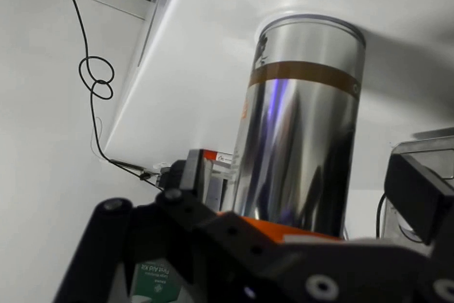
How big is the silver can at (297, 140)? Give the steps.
Physical size: about 12.5 cm
Edge pixels: (281, 224), (322, 17)
Apparent size = sqrt((322 - 281)^2 + (224 - 17)^2) = 211 px
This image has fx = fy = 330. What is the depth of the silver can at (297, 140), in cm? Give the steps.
Depth = focal length * physical size / apparent size = 330 * 12.5 / 211 = 19.5 cm
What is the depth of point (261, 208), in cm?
17.8
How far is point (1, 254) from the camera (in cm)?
145.4
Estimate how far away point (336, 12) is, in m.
0.20
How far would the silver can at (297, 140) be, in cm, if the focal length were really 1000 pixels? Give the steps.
Depth = focal length * physical size / apparent size = 1000 * 12.5 / 211 = 59.2 cm
